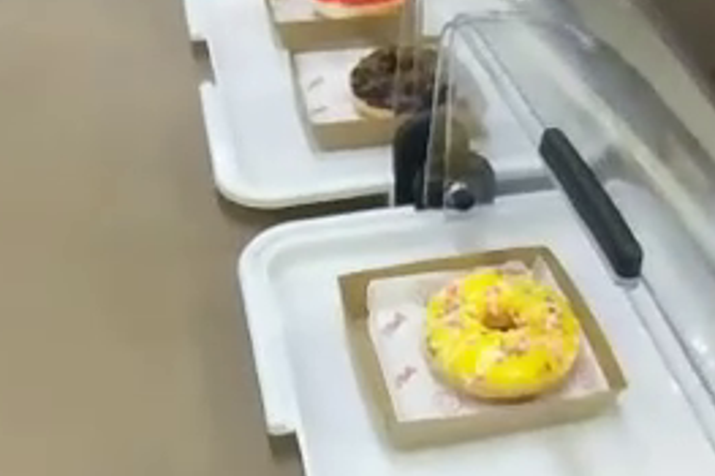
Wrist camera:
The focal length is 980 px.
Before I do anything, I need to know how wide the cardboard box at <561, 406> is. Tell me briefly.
I'd say 0.149 meters.
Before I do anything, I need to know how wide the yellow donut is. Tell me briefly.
I'd say 0.092 meters.
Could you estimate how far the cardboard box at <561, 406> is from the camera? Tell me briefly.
The cardboard box at <561, 406> sits about 0.536 meters away.
